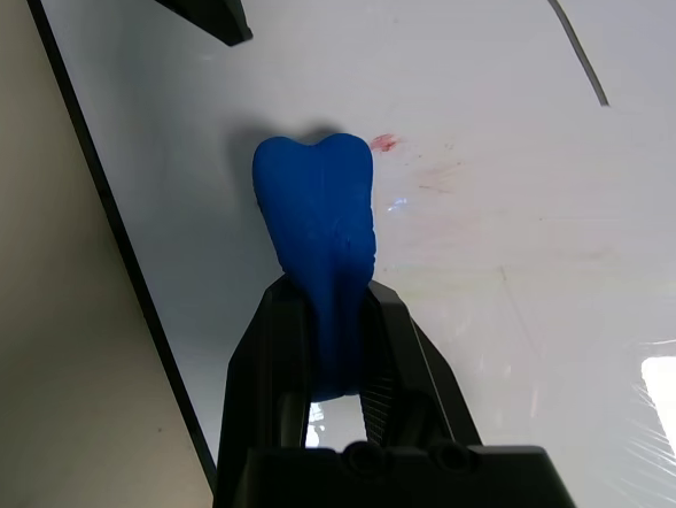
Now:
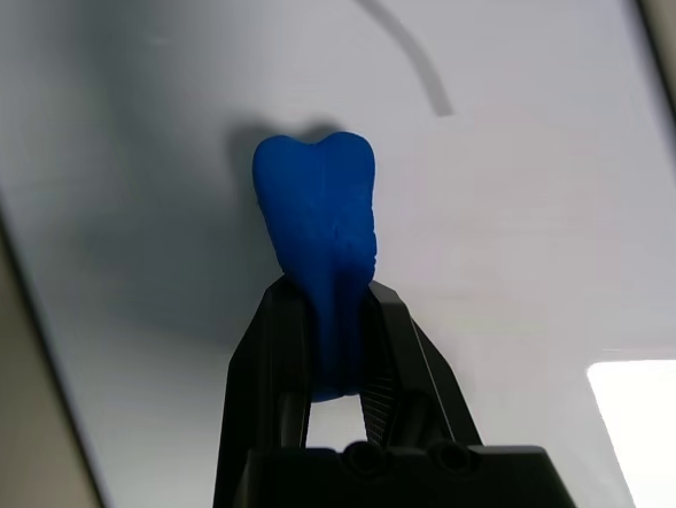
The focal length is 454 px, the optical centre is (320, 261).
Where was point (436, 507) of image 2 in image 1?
on the gripper
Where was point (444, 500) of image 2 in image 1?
on the gripper
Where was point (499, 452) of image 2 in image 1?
on the gripper
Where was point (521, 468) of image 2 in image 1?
on the gripper
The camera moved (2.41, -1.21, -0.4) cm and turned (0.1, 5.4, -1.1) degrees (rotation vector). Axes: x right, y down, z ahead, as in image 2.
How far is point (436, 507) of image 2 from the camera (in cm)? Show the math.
Same point in image 1: it moves with the camera, so can't triangulate
Estimated depth: about 5.9 cm
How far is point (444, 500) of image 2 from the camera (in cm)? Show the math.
Same point in image 1: it moves with the camera, so can't triangulate
Estimated depth: about 6.0 cm
